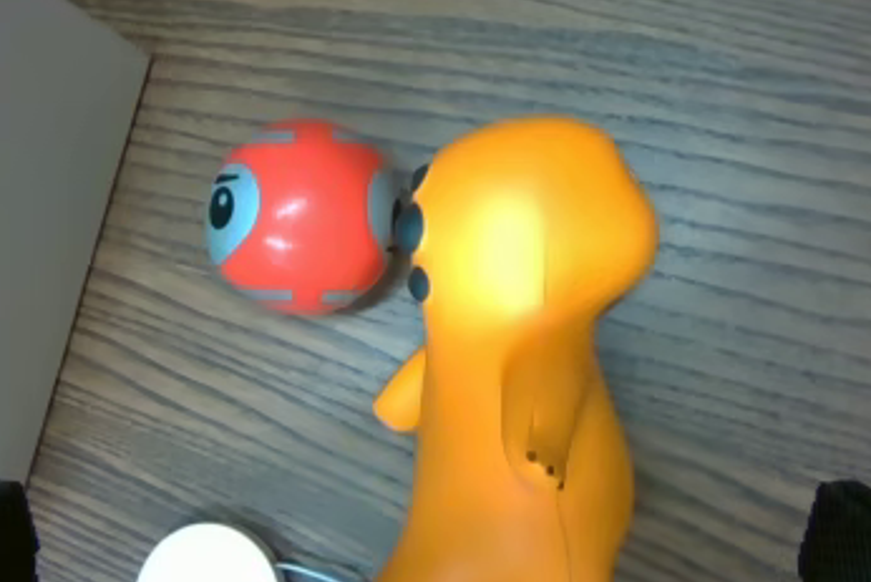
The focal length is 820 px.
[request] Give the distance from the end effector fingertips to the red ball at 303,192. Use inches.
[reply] 5.6 inches
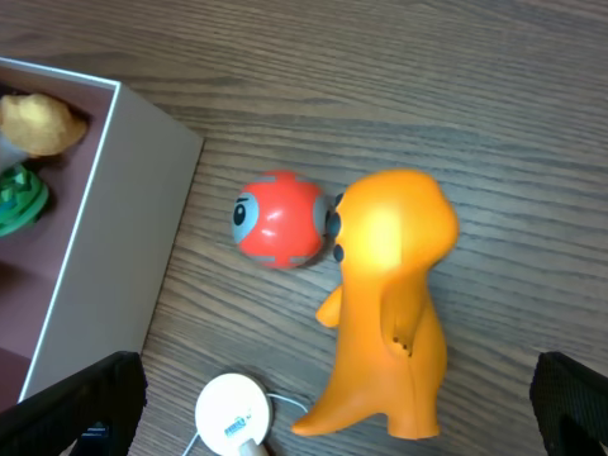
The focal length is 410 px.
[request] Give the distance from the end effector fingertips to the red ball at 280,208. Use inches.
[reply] 5.5 inches
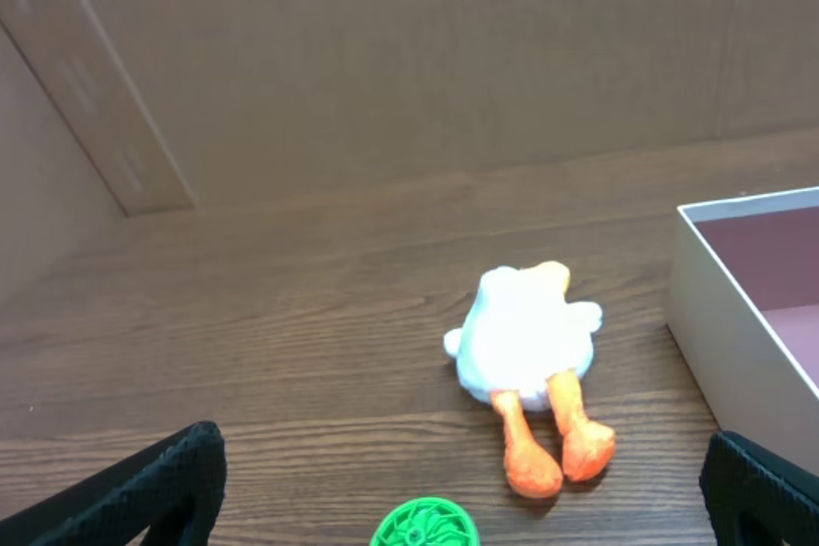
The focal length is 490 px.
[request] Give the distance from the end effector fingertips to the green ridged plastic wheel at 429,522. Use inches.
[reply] 6.0 inches
